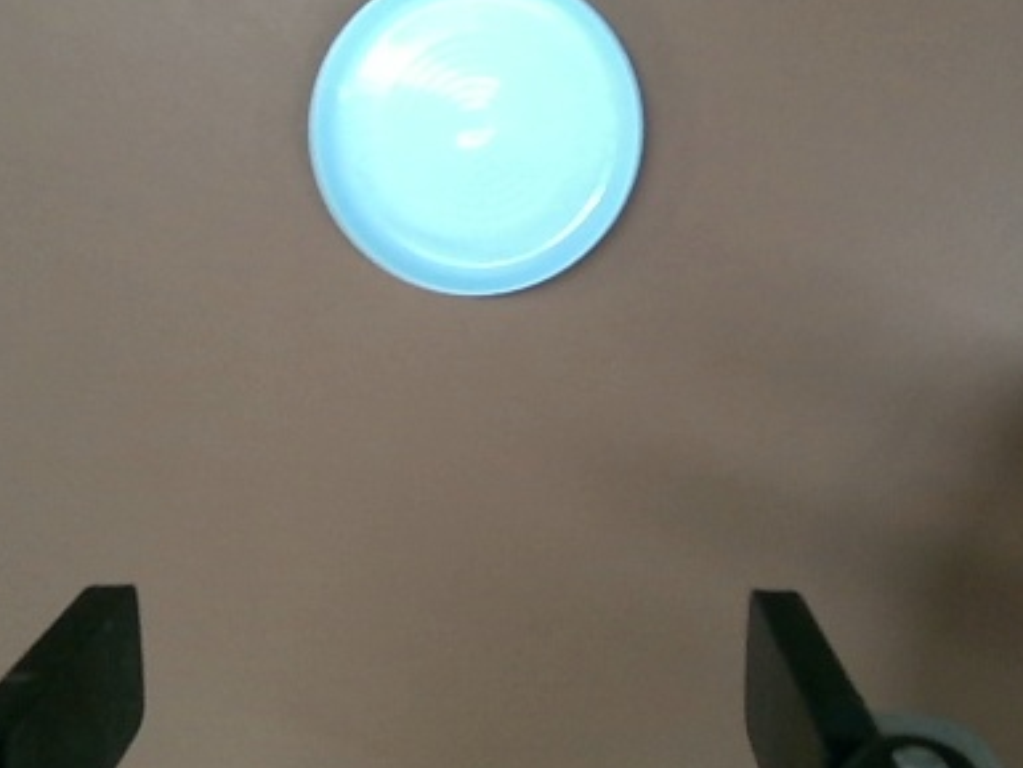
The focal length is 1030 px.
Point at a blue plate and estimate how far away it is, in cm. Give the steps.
Location: (476, 128)
Edges: (309, 128), (644, 128)
Size in pixels = 644 - 309 = 335 px
Actual size ~ 18.9 cm
Depth = focal length * actual size / size in pixels = 1030 * 18.9 / 335 = 58.1 cm
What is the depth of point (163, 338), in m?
0.619
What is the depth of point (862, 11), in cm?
57.7
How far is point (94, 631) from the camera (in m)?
0.134
